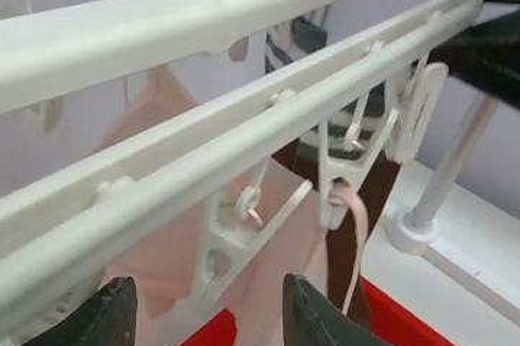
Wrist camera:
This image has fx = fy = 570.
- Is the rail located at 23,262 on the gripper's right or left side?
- The rail located at 23,262? left.
